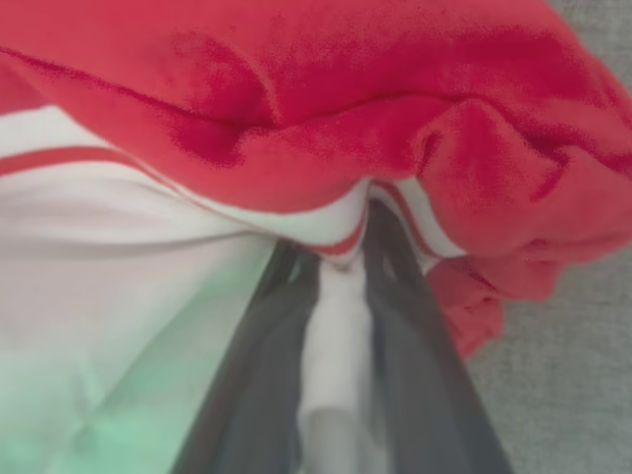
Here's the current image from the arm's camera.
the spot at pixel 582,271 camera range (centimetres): 10
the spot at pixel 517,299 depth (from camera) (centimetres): 10
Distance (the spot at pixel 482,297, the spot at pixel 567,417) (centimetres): 4
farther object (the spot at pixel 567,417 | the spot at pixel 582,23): spot at pixel 567,417
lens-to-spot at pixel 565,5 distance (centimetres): 9
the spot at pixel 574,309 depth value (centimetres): 10
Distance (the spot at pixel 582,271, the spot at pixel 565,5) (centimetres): 5
